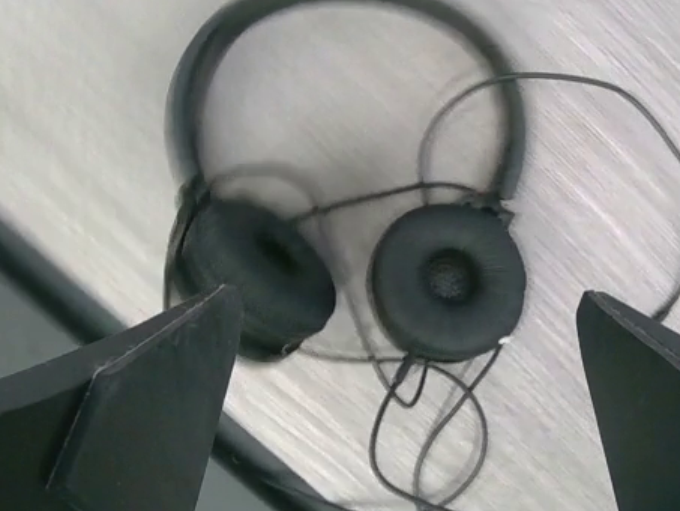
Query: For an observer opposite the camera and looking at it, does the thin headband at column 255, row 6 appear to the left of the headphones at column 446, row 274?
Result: No
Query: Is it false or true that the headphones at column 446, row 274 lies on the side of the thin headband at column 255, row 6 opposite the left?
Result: True
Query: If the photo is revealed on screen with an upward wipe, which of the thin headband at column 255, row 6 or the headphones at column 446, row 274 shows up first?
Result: The headphones
